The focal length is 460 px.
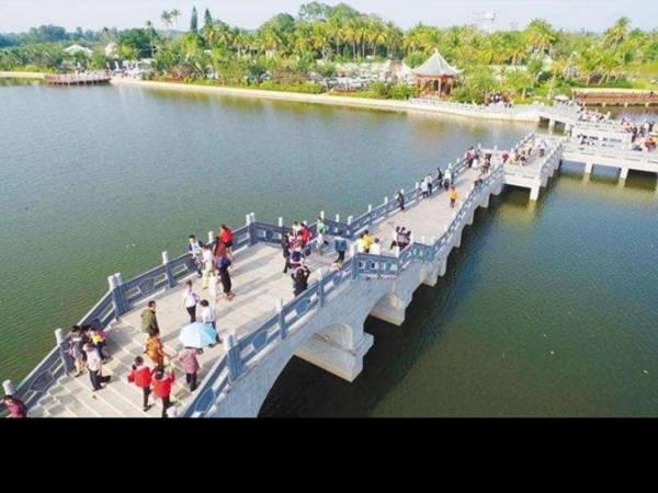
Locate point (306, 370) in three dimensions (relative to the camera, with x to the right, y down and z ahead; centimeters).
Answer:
(-77, 424, 1570)

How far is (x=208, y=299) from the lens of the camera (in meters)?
13.4

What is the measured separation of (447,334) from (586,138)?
3255cm

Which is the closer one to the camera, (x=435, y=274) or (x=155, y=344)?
(x=155, y=344)

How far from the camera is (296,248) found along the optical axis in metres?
14.0

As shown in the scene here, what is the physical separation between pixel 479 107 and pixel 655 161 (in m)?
26.5

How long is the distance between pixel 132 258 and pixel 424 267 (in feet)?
45.8

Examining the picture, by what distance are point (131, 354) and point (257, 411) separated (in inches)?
133

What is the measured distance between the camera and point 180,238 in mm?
24672

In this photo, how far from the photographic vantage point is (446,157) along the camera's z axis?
41156mm

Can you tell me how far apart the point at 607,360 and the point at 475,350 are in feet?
14.7

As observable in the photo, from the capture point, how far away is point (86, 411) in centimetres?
997

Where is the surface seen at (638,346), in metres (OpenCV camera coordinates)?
(11.38, 3.69, 16.92)

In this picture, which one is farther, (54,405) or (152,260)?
(152,260)

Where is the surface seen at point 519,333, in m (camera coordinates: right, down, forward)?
(7.28, 3.34, 17.62)

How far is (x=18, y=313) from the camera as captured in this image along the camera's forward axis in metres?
17.8

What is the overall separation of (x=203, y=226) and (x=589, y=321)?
64.6 ft

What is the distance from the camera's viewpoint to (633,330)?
17812 millimetres

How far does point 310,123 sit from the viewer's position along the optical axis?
56750 millimetres

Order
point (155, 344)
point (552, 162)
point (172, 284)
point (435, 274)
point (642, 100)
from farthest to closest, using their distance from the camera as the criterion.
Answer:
1. point (642, 100)
2. point (552, 162)
3. point (435, 274)
4. point (172, 284)
5. point (155, 344)

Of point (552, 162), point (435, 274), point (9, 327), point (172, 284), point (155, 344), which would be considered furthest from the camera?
point (552, 162)

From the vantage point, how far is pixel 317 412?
46.3 feet

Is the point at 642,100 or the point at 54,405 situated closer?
the point at 54,405
